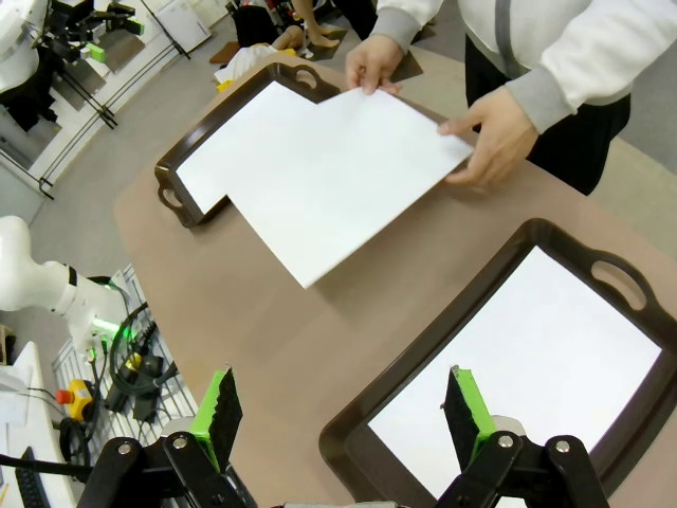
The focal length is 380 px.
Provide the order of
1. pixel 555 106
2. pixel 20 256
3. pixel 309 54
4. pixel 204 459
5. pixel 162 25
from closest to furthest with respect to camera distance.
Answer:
1. pixel 204 459
2. pixel 555 106
3. pixel 20 256
4. pixel 309 54
5. pixel 162 25

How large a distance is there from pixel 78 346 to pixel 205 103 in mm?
2402

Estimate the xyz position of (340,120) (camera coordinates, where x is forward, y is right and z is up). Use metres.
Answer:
(0.519, 0.000, 0.205)

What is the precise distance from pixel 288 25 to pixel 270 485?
293.2cm

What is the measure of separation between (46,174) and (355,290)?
438.0 cm

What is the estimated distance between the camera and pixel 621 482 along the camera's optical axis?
0.866 ft

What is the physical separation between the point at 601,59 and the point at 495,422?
427 mm

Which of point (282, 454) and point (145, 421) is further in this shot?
point (145, 421)

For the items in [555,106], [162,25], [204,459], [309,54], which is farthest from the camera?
[162,25]

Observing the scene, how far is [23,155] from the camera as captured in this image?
2930 millimetres

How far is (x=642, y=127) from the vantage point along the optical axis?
123.3 cm

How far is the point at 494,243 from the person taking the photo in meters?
0.465

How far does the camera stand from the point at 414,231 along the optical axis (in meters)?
0.516

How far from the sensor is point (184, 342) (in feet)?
1.895

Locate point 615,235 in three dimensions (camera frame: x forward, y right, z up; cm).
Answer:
(40.4, 35.6, 3.7)

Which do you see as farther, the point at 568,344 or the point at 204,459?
the point at 568,344

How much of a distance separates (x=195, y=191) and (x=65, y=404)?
66.9 centimetres

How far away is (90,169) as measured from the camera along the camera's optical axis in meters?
3.023

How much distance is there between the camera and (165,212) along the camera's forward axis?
750 mm

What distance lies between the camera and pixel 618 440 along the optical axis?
0.301 m

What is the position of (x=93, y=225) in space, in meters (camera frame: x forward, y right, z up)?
(2.517, -1.908, 0.295)

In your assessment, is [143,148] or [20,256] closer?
[20,256]

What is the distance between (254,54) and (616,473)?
2.700 meters
